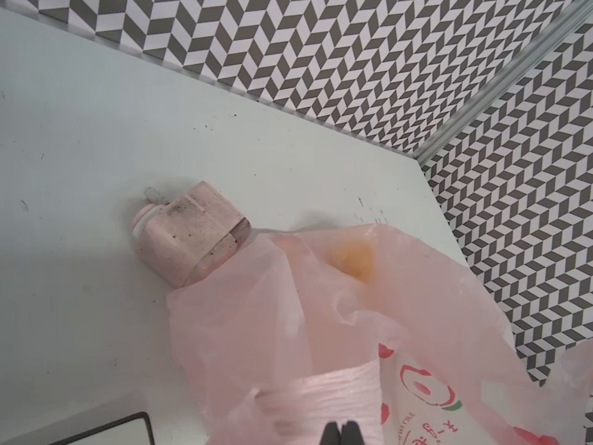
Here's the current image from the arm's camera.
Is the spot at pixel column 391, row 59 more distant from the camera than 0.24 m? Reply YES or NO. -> YES.
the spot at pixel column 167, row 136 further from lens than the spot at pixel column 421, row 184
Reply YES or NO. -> NO.
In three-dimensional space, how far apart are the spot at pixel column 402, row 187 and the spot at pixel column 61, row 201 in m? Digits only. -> 0.584
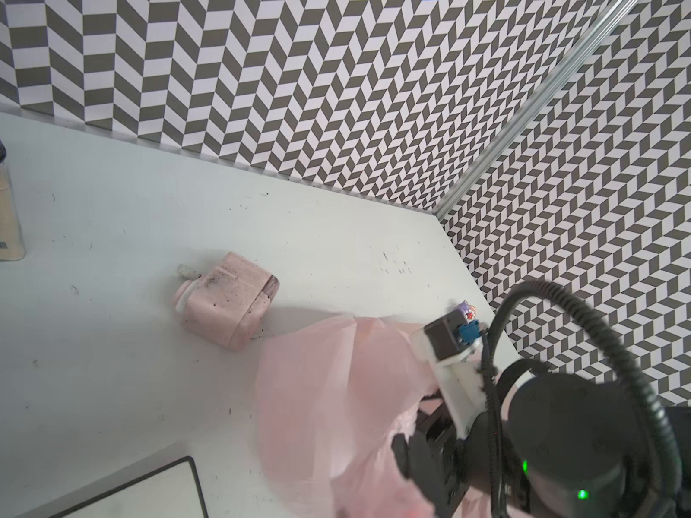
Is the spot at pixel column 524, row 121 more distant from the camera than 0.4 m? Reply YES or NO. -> YES.
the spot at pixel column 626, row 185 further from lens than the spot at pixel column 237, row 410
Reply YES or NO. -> YES.
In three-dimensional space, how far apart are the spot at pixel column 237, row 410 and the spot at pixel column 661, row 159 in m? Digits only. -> 0.835
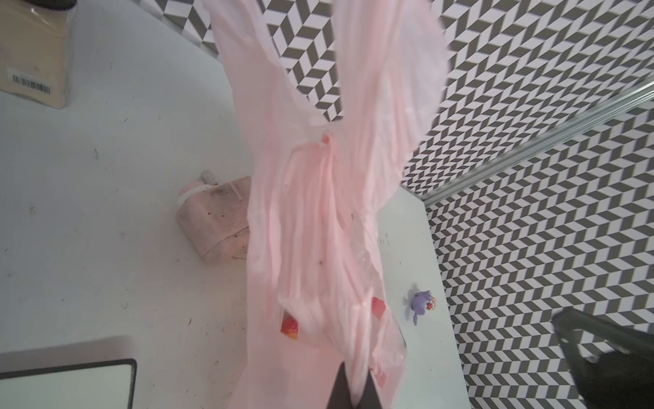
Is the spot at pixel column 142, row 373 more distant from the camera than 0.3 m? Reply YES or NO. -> NO.
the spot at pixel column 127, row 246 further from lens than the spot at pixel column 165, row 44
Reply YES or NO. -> NO.
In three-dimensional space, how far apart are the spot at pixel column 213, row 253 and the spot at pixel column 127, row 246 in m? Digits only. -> 0.072
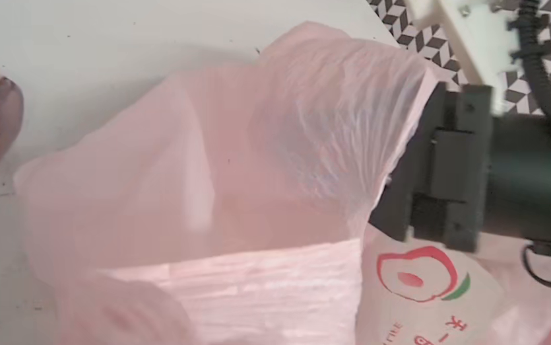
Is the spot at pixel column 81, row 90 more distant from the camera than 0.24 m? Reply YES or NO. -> YES.
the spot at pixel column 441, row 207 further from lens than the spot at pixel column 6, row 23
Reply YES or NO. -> NO.
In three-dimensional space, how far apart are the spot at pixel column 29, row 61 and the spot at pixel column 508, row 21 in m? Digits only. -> 0.350
